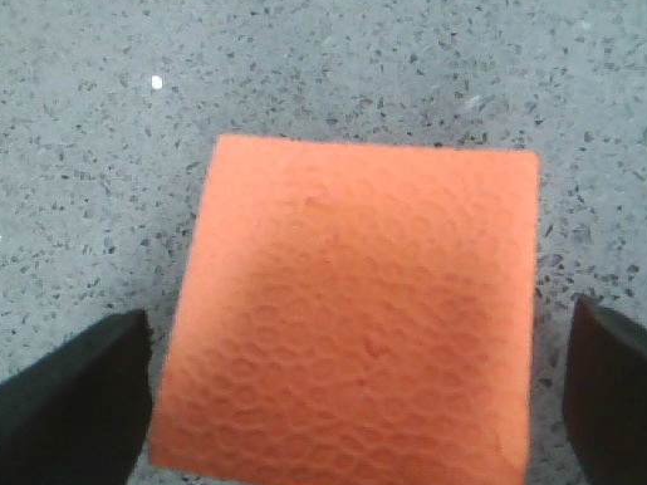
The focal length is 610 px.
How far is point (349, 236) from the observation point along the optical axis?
10.2 cm

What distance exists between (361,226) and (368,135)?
3.11 inches

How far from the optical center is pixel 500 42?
0.173 meters

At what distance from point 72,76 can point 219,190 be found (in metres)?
0.127

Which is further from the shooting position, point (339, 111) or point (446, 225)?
point (339, 111)

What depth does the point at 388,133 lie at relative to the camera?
174 mm

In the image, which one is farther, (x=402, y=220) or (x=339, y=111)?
(x=339, y=111)

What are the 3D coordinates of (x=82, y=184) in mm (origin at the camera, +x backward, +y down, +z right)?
(-196, -18, -75)

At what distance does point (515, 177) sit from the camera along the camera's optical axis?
9.9 centimetres

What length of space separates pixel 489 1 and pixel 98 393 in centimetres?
15.0

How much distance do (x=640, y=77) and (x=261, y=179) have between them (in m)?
0.114

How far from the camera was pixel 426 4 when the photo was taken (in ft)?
0.595

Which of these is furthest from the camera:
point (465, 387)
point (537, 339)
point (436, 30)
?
point (436, 30)

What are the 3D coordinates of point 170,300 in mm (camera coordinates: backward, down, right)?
(-179, 16, -43)

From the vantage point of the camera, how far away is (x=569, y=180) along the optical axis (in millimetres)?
159

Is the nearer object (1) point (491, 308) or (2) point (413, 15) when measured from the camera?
(1) point (491, 308)

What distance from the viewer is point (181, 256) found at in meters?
0.182

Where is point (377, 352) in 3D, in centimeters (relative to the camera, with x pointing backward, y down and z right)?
(-9.7, 1.7, 0.8)

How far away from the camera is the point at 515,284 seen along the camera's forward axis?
9.5cm

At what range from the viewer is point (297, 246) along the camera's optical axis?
10.4cm

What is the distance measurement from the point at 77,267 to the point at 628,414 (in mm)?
155

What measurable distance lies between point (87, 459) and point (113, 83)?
14.6 centimetres

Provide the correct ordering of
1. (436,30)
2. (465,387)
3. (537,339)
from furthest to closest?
(436,30)
(537,339)
(465,387)
